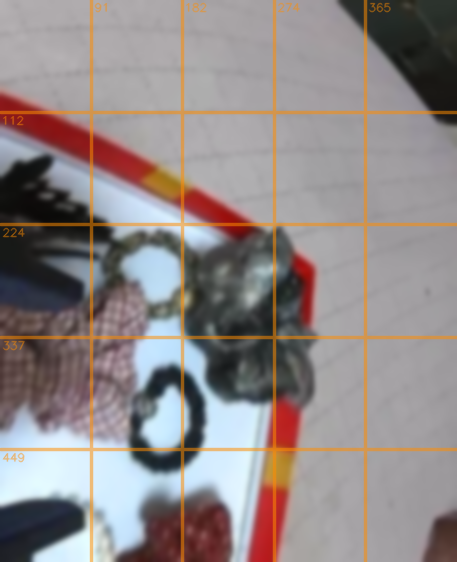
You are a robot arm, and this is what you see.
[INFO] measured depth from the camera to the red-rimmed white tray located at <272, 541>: 285 mm.
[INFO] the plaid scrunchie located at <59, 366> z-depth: 202 mm.
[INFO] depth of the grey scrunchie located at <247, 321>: 269 mm.
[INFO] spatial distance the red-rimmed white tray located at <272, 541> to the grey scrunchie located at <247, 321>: 142 mm.
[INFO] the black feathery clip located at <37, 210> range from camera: 204 mm.
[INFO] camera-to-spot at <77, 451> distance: 226 mm.
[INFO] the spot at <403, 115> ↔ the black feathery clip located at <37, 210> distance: 537 mm.
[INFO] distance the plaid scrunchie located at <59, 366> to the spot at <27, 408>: 33 mm.
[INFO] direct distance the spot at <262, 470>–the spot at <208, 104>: 255 mm.
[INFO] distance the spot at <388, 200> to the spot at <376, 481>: 288 mm.
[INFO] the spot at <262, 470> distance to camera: 308 mm.
